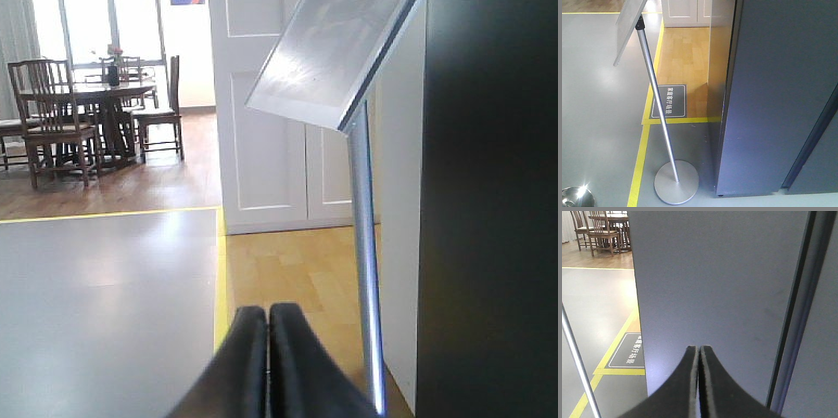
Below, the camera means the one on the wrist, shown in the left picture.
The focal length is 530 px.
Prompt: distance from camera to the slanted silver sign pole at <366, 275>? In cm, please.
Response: 63.3 centimetres

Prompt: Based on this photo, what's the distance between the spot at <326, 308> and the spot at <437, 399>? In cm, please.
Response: 95.9 centimetres

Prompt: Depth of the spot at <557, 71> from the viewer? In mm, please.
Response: 701 millimetres

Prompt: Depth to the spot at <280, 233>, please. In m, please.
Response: 2.991 metres

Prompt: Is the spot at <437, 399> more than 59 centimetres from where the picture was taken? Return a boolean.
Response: true

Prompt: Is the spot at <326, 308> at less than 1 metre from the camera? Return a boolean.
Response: false

